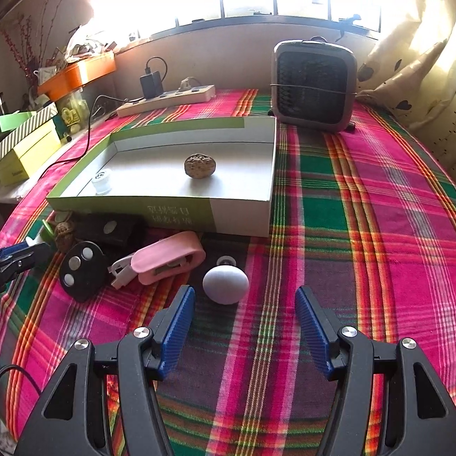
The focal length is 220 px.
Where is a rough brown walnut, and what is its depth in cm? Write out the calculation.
Location: (200, 166)
Opposite edges: (200, 153), (200, 179)
Size in the image = 179 - 153 = 26 px
Real size ≈ 2.4 cm
Distance from the camera = focal length × real size / size in the image = 220 × 2.4 / 26 = 20.3 cm
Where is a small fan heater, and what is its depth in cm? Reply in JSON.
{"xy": [314, 84], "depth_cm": 21.4}
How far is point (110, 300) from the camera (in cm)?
12.8
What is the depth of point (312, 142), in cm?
24.5
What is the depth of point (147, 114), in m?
0.40
